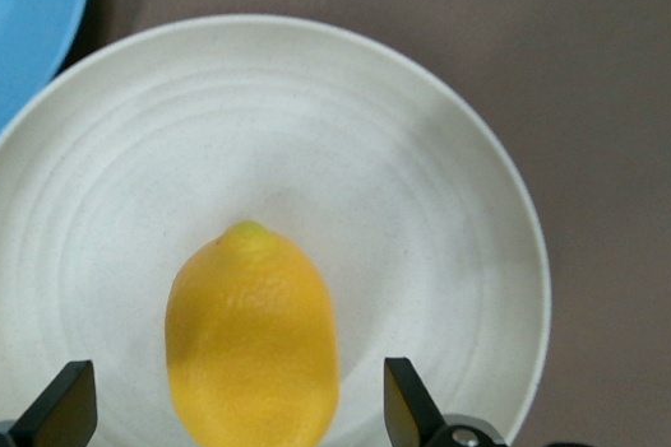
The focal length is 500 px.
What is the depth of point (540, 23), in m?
0.19
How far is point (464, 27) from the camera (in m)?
0.20
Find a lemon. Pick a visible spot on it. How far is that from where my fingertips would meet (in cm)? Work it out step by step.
Where the fingertips would meet: pixel (239, 367), depth ≈ 16.4 cm
Lemon: pixel (253, 371), depth ≈ 16.4 cm
Ahead = object depth - fingertip depth = 16.4 - 16.4 = 0.0 cm
Right of the fingertips ≈ 0.4 cm
Down from the fingertips ≈ 0.1 cm
Straight-line distance = sqrt(ahead^2 + right^2 + down^2) = sqrt(0.0^2 + 0.4^2 + 0.1^2) = 0.4 cm
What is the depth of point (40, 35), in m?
0.18
